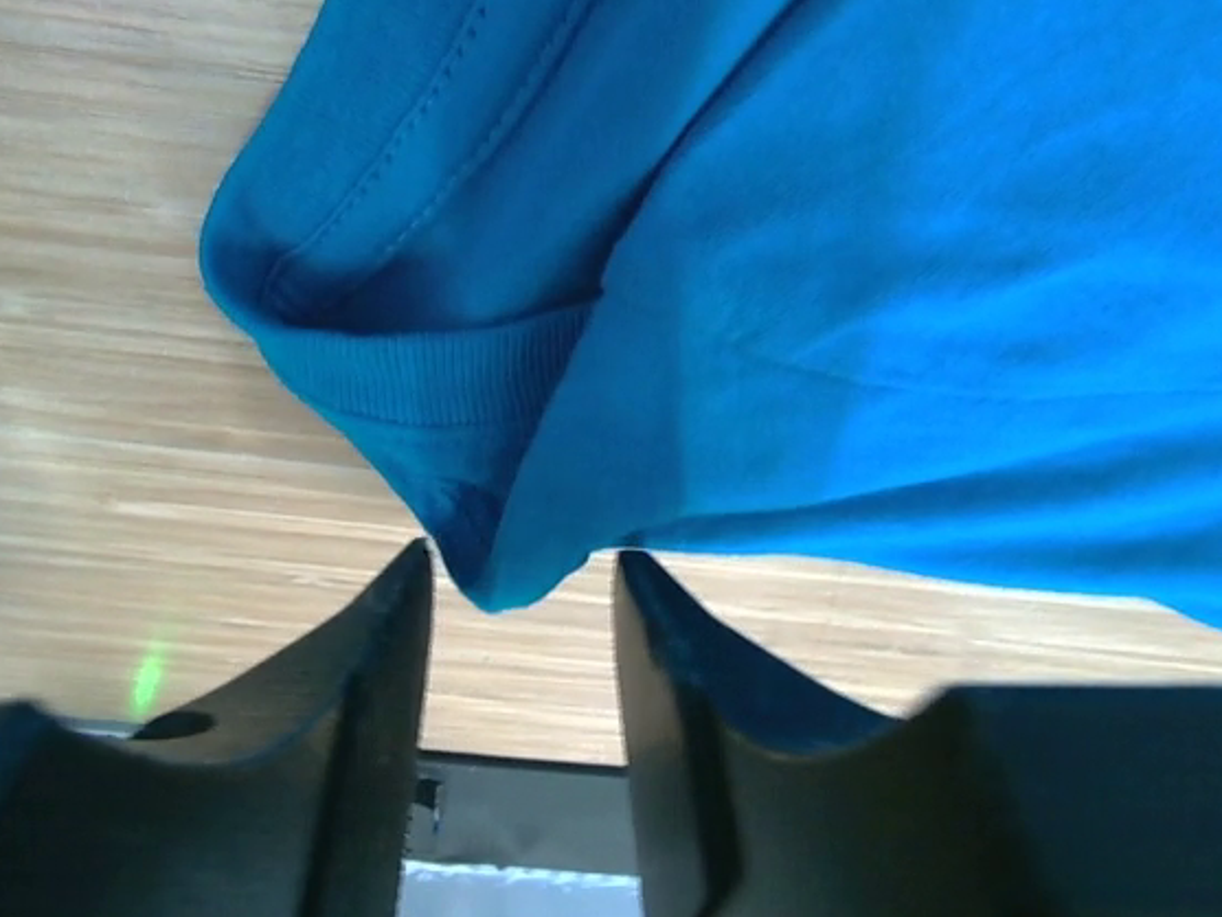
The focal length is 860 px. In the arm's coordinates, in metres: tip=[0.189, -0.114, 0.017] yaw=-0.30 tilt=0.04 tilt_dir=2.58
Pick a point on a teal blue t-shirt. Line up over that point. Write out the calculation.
Teal blue t-shirt: at (826, 242)
Going straight down, the gripper lands at: (529, 562)
Gap right in the picture ≈ 0.035 m
Gap up in the picture ≈ 0.066 m
Picture right, in the arm's axes = (cos(yaw), sin(yaw)) = (cos(-0.30), sin(-0.30)) = (0.955, -0.296)
Picture up, in the arm's axes = (-sin(yaw), cos(yaw)) = (0.296, 0.955)
Move = gap right * picture right + gap up * picture up = 0.035 * (0.955, -0.296) + 0.066 * (0.296, 0.955) = (0.053, 0.053) m
New position = tip + move = (0.189, -0.114) + (0.053, 0.053) = (0.242, -0.061) m
Length of the move = sqrt(0.053^2 + 0.053^2) = 0.075 m
Already lined up (within 0.02 m)? 0.075 >= 0.02, so no
